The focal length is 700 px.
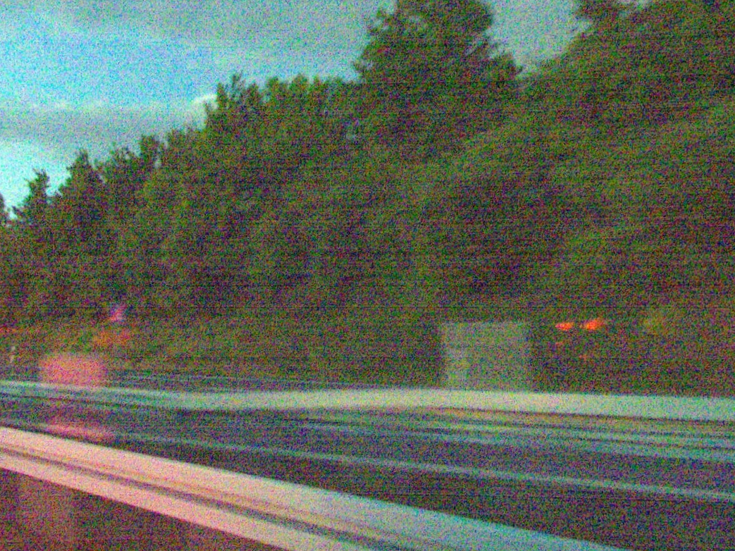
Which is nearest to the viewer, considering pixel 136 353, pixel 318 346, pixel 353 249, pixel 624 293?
pixel 624 293

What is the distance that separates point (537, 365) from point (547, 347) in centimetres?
69

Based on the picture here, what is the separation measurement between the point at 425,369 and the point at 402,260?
21.8 ft

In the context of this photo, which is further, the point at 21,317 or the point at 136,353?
the point at 21,317

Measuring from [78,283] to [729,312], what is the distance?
34141 mm

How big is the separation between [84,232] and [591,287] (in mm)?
35833

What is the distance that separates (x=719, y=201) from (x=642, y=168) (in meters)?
2.46

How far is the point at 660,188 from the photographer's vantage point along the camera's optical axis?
21581 millimetres

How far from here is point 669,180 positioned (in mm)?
22362

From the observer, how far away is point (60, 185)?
168ft

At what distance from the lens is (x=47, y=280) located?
4177 cm

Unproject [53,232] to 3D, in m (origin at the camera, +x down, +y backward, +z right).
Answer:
(-3.04, -47.78, -22.23)

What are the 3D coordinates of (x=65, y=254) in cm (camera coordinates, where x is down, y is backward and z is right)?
(-134, -4283, -1915)

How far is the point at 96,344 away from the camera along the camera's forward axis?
35.3 meters

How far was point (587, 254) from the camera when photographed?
22308 mm

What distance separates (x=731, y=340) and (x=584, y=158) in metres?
8.80

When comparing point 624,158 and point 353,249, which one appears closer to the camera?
point 624,158

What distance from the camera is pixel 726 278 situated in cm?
2092

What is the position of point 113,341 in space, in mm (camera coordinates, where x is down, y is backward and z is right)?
(3246, -34592, -12983)

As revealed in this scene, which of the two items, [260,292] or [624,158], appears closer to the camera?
[624,158]

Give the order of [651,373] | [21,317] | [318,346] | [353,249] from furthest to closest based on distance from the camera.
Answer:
[21,317], [353,249], [318,346], [651,373]

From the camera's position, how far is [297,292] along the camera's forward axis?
28653 mm

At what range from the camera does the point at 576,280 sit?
73.3 ft
